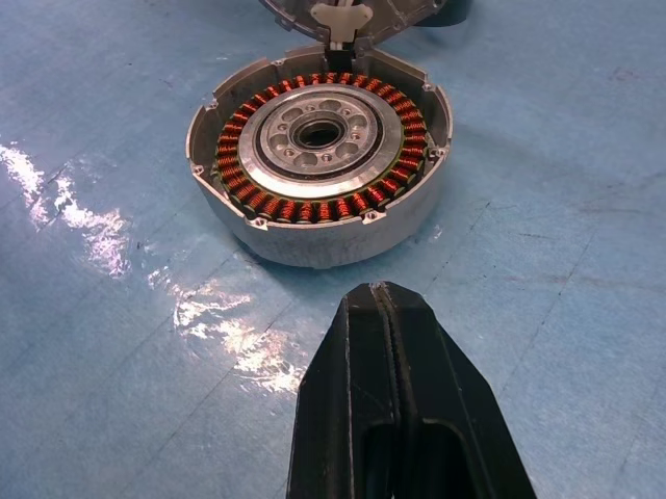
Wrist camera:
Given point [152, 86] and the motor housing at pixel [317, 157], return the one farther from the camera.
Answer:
point [152, 86]
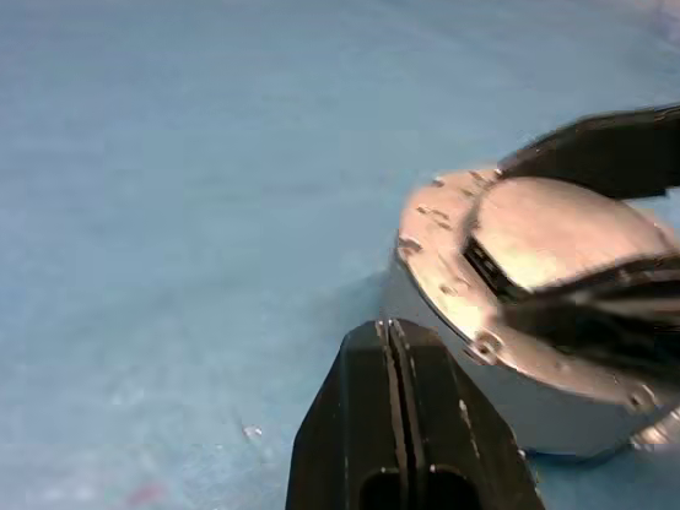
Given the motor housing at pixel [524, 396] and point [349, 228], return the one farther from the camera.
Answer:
point [349, 228]
